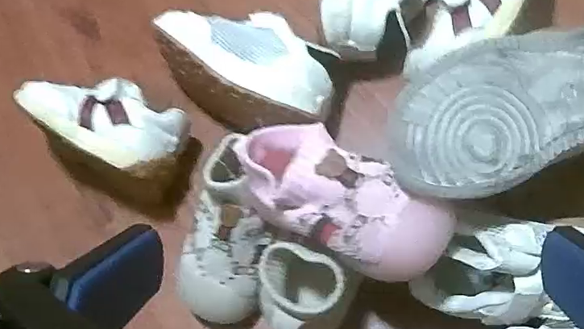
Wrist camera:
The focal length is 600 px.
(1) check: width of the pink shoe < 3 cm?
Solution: No
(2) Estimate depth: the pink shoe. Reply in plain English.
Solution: The pink shoe appears at a camera distance of 32.8 cm.
